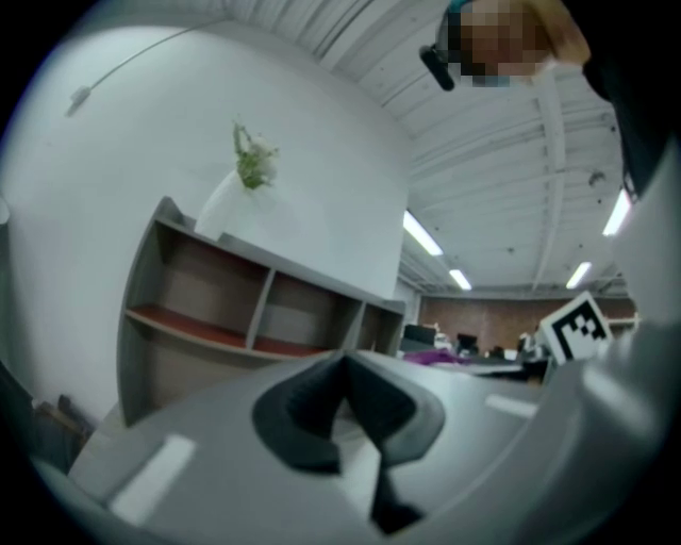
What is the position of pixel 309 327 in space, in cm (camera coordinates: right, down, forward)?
(-11.6, 19.6, 54.8)

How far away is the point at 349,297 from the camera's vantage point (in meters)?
0.585

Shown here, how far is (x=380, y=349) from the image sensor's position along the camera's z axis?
67.5 centimetres

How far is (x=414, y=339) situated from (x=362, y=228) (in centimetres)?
254.4

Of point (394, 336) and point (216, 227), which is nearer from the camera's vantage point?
point (216, 227)

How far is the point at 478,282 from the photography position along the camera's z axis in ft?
12.811

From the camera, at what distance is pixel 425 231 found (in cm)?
193.1

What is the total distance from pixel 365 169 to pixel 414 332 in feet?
8.819

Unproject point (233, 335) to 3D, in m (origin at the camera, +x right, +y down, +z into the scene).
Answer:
(-0.288, 0.169, 0.363)

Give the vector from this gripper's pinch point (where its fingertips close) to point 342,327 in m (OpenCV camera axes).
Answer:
(-0.006, 0.145, 0.450)

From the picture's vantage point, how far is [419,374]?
0.061 metres

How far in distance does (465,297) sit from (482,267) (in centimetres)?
180.2

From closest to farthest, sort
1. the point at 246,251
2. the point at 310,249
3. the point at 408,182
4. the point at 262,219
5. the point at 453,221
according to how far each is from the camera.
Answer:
the point at 246,251 → the point at 262,219 → the point at 310,249 → the point at 408,182 → the point at 453,221

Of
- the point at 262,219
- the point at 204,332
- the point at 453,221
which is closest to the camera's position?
the point at 204,332

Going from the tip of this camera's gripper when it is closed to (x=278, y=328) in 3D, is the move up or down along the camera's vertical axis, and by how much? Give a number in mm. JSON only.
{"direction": "down", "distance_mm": 130}

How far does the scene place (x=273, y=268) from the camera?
0.367 metres

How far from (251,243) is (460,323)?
5.948 m

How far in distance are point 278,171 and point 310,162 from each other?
156mm

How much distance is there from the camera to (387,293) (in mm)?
813

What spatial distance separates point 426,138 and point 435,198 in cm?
87.0

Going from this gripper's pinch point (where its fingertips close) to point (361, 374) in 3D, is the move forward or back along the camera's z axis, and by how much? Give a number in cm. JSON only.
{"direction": "back", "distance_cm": 3.1}

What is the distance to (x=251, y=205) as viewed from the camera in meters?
0.458

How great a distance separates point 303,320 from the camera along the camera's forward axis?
539 millimetres

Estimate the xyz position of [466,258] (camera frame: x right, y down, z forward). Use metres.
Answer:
(2.703, -0.311, 2.953)

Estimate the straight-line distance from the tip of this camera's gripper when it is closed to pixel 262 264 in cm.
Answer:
32.1

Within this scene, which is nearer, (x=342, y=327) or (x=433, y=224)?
(x=342, y=327)

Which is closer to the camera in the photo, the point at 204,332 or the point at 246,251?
the point at 204,332
